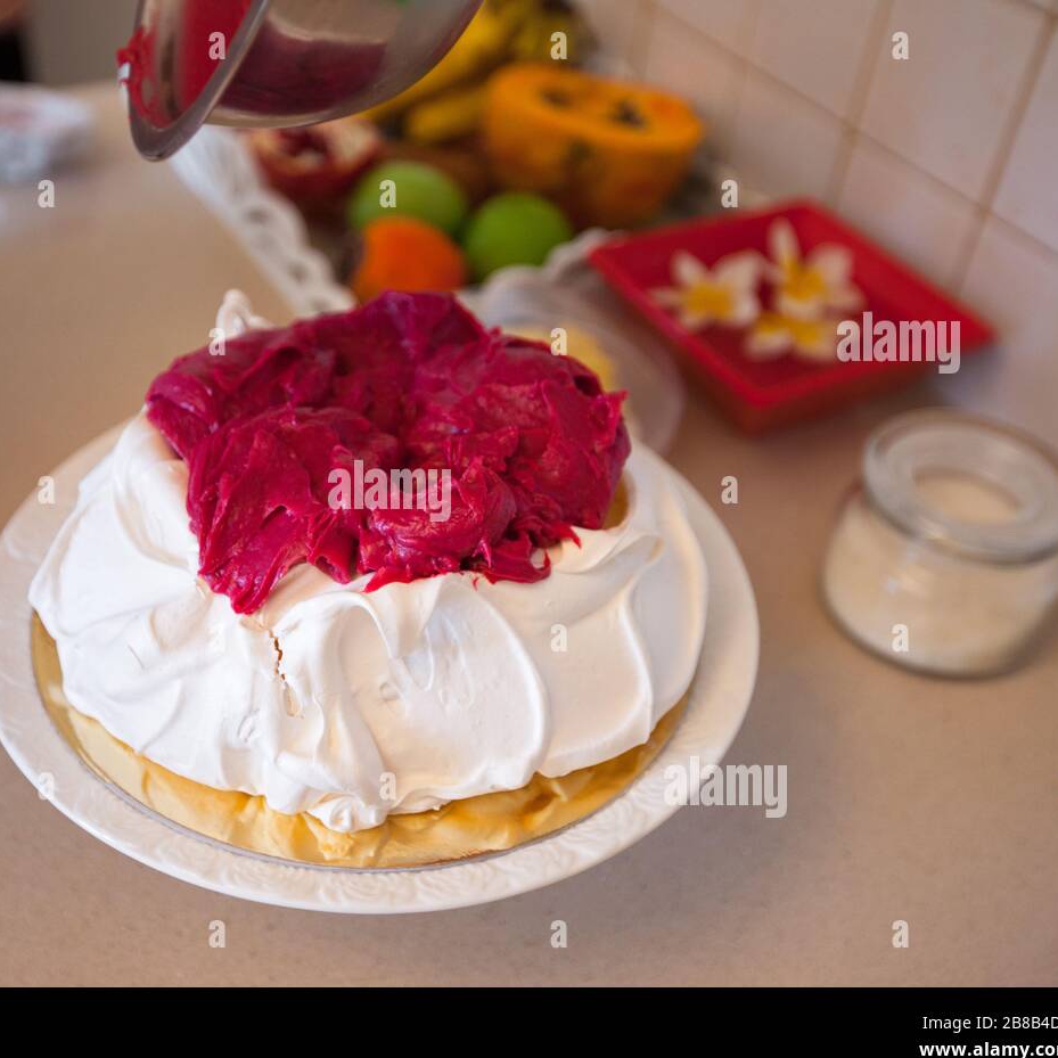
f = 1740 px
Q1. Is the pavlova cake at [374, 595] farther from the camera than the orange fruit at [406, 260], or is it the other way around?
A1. The orange fruit

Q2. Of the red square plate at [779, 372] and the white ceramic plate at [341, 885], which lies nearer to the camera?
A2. The white ceramic plate

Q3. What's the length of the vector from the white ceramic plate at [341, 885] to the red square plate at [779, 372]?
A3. 41.9 cm

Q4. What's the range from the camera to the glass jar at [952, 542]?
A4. 75.8 cm

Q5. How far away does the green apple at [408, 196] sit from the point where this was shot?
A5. 99.3 cm

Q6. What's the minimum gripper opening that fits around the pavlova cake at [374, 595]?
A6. 25.3 cm

